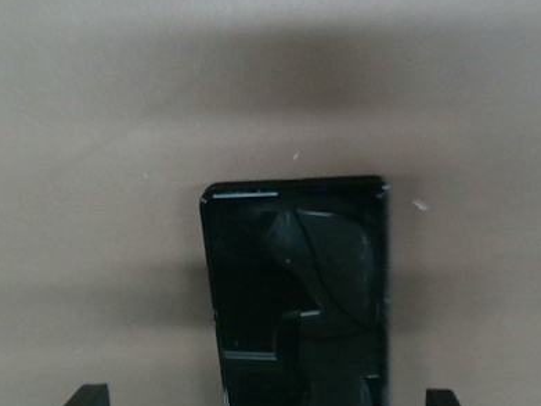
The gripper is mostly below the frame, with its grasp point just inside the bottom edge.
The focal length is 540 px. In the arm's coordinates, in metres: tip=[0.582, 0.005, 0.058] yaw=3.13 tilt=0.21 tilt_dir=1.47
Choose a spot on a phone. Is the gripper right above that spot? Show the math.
Phone: at (296, 248)
Spot straight below the gripper: (281, 317)
Error right in the image: about 0.007 m
Error up in the image: about 0.029 m
Image right, in the arm's axes = (cos(yaw), sin(yaw)) = (cos(3.13), sin(3.13)) = (-1.000, 0.012)
Image up, in the arm's axes = (-sin(yaw), cos(yaw)) = (-0.012, -1.000)
Move = error right * image right + error up * image up = 0.007 * (-1.000, 0.012) + 0.029 * (-0.012, -1.000) = (-0.007, -0.029) m
Target = tip + move = (0.582, 0.005) + (-0.007, -0.029) = (0.575, -0.024) m
Distance to move = sqrt((-0.007)^2 + (-0.029)^2) = 0.030 m
Lined up (within 0.02 m)? 0.030 >= 0.02, so no
